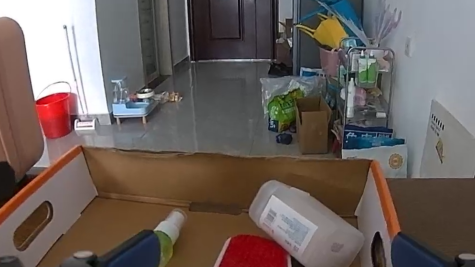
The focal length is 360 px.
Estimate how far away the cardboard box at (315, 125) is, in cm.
208.4
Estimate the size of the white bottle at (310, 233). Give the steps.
Physical span ≈ 9.7 cm
Edges: (257, 194), (351, 263)
Span in pixels = √((351 - 257)² + (263 - 194)²) = 117 px
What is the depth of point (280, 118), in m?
2.349
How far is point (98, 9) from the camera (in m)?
2.235
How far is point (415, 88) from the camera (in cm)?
144.2
